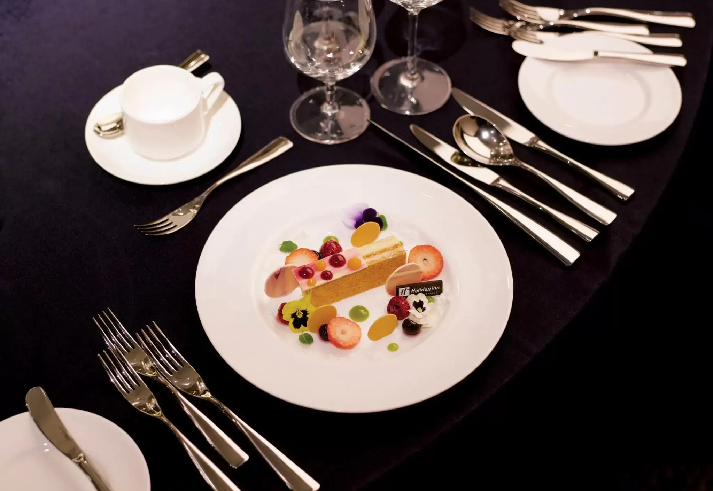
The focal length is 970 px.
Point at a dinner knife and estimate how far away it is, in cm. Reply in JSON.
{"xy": [507, 211], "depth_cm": 88.6}
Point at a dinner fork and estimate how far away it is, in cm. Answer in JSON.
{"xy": [545, 35], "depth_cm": 102.7}
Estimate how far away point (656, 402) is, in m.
1.077
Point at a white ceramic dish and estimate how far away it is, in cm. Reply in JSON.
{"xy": [366, 361], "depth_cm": 79.4}
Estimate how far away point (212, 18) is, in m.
1.064
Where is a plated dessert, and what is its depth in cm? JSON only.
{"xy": [357, 284], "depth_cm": 84.3}
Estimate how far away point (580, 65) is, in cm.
100.1
